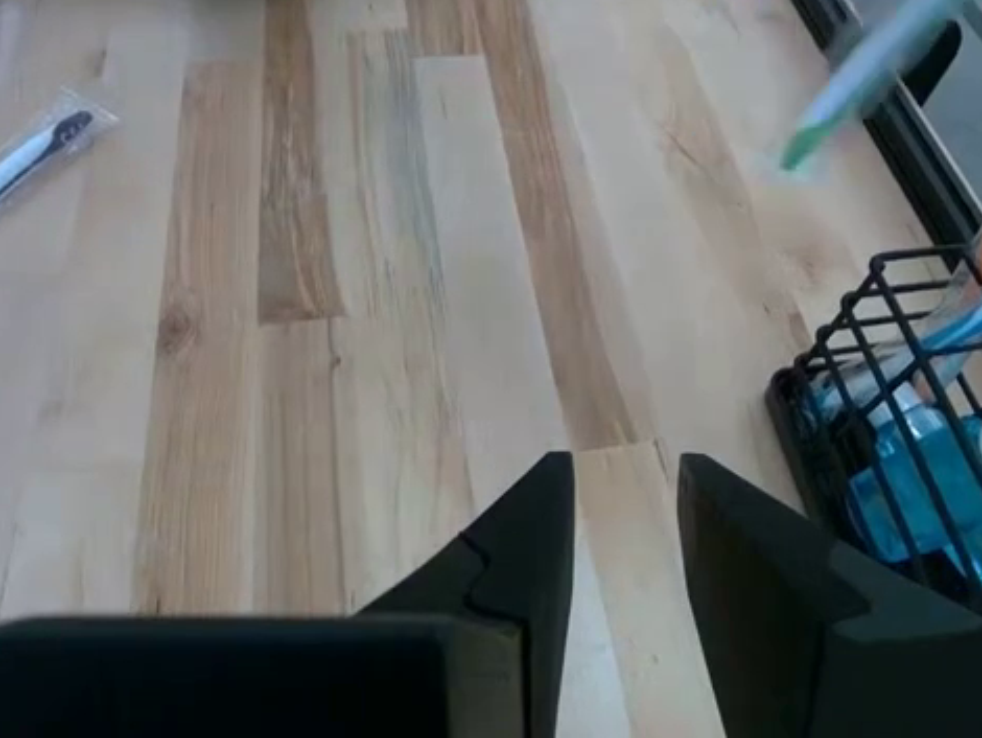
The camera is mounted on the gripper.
What's the camera depth reading for the toothbrush @ (7, 174)? I need it in meters.
0.332 m
Horizontal alignment with the toothbrush @ (7, 174) requires moving which way, left or right?
left
From the gripper's perspective, how far above or below its aim is the toothbrush @ (7, 174)? I need it in meters.
up 0.027 m
